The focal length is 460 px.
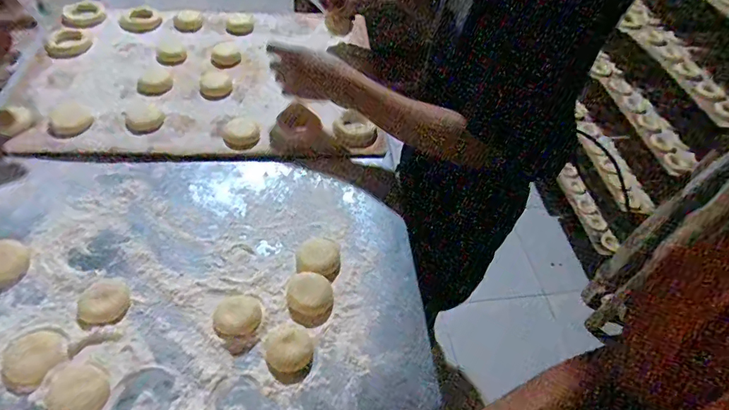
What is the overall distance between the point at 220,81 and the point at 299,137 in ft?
0.70

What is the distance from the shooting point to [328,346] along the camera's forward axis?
54.0 centimetres

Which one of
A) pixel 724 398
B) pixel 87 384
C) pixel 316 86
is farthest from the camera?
pixel 316 86

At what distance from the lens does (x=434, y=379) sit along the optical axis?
1.716 feet

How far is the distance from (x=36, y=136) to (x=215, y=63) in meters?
0.33

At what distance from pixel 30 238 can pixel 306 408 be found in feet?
1.40

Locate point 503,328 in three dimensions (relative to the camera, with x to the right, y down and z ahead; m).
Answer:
(0.253, 0.225, 0.833)

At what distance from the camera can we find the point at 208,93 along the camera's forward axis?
0.82 m

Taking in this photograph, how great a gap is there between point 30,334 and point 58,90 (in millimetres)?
456

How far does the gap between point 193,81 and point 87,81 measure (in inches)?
7.05

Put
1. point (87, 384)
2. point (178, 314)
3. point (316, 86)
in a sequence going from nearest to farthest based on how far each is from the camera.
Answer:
1. point (87, 384)
2. point (178, 314)
3. point (316, 86)

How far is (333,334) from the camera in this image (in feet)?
1.80

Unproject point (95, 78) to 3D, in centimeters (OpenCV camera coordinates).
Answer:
(-47.9, -22.6, 81.3)

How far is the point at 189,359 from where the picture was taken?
517mm

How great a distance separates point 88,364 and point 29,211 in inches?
10.06

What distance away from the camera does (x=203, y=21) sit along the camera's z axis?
97.6 centimetres

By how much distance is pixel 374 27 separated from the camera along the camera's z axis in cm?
94.7

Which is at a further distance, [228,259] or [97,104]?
[97,104]

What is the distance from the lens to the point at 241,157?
28.32 inches

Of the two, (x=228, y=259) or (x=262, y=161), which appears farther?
(x=262, y=161)

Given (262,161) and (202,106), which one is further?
(202,106)

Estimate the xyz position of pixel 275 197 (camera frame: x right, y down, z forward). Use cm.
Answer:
(-13.1, -1.1, 67.4)

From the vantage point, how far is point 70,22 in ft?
2.98
